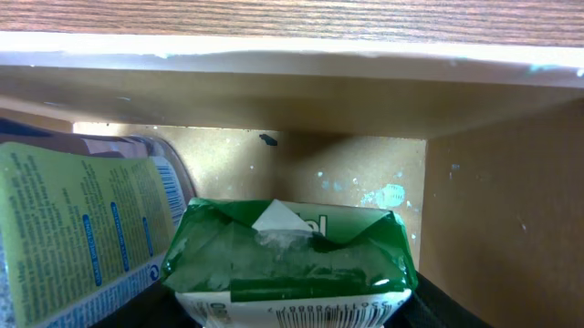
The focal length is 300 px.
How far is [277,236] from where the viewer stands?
0.07 metres

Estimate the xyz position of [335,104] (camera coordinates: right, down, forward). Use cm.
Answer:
(1.4, -1.7, 8.7)

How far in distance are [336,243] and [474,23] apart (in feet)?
0.43

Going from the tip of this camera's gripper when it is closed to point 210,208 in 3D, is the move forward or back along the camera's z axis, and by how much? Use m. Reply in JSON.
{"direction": "back", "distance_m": 0.018}

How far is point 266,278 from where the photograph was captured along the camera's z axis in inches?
2.46

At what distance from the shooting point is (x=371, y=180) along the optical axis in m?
0.15

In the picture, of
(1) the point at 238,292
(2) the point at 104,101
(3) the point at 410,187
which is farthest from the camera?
(3) the point at 410,187

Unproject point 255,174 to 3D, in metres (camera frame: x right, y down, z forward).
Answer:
(-0.017, 0.006, 0.150)

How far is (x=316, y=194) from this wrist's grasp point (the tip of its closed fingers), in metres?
0.06

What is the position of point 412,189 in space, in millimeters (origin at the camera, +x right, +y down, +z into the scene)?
(61, 13, 145)

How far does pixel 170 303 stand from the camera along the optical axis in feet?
0.23

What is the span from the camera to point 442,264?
12.0 cm

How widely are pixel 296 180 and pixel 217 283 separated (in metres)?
0.09

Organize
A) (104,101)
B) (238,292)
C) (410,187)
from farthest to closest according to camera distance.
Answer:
(410,187) → (104,101) → (238,292)

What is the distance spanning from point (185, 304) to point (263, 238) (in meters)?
0.02

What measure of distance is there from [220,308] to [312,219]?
0.03m

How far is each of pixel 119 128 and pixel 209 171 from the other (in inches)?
2.18

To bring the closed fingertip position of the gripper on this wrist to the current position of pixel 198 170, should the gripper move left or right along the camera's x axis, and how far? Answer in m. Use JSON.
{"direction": "left", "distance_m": 0.046}

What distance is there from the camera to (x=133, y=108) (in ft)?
0.37

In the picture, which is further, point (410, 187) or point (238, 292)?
point (410, 187)

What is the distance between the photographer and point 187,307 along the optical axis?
0.208ft

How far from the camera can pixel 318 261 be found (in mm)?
65

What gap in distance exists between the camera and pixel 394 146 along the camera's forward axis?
0.478 feet

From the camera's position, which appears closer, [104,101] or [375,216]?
[375,216]

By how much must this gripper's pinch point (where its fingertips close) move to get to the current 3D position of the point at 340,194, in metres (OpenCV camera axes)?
(0.026, -0.019, 0.052)
